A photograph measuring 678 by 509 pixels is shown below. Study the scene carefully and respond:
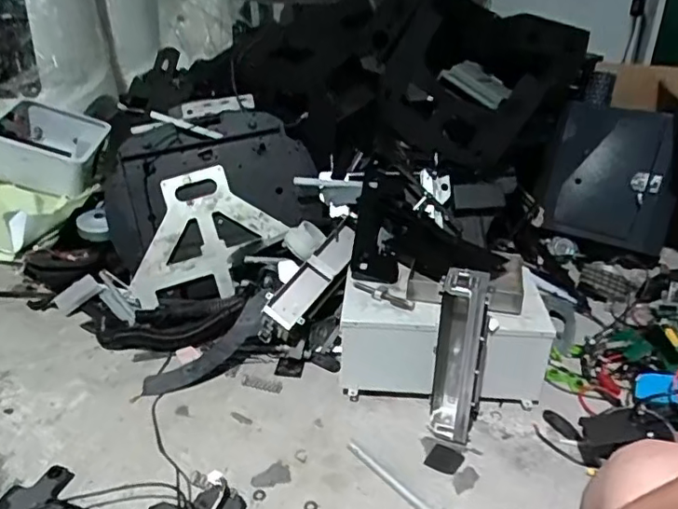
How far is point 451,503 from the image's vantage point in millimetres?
1022

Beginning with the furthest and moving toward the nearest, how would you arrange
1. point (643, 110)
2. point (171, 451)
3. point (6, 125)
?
1. point (6, 125)
2. point (643, 110)
3. point (171, 451)

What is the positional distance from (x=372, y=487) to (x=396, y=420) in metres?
0.18

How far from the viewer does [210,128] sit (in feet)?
4.78

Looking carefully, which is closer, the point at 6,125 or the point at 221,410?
the point at 221,410

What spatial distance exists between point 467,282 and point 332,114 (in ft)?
2.18

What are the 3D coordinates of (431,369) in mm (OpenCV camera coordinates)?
(193, 239, 1173)

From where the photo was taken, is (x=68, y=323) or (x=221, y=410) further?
(x=68, y=323)

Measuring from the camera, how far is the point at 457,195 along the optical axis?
4.777ft

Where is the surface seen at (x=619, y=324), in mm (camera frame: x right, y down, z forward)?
(694, 174, 1395)

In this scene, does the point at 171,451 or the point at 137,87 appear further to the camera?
the point at 137,87

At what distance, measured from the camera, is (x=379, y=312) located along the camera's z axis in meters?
1.17

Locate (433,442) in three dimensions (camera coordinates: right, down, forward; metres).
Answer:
(0.190, 0.376, 1.132)

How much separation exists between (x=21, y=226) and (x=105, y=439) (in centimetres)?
84.3

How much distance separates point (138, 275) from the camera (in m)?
1.44

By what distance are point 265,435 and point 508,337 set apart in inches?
20.81

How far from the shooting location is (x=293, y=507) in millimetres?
1020

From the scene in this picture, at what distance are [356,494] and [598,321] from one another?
80.7 centimetres

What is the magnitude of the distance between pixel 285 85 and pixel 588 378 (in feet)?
3.37

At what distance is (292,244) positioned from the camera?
52.44 inches

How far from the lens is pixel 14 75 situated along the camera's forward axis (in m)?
2.07

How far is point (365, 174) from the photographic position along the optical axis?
1.44 meters

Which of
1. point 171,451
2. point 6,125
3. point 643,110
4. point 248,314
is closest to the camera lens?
point 171,451
